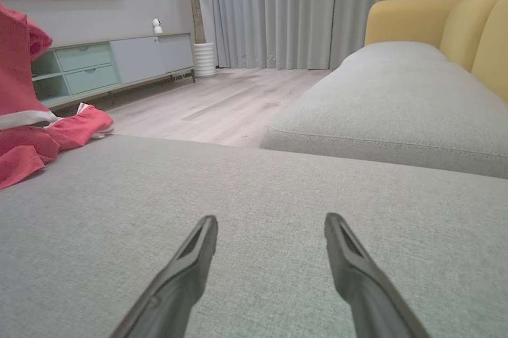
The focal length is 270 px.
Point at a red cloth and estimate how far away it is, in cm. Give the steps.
Location: (4, 154)
Opposite edges: (2, 130), (21, 180)
Size in pixels = √((21 - 2)² + (180 - 130)²) = 53 px
Actual size ≈ 6.7 cm
Depth = focal length × actual size / size in pixels = 270 × 6.7 / 53 = 34.1 cm
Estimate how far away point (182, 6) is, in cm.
307.1
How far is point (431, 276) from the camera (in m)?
0.168
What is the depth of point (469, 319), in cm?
14.3
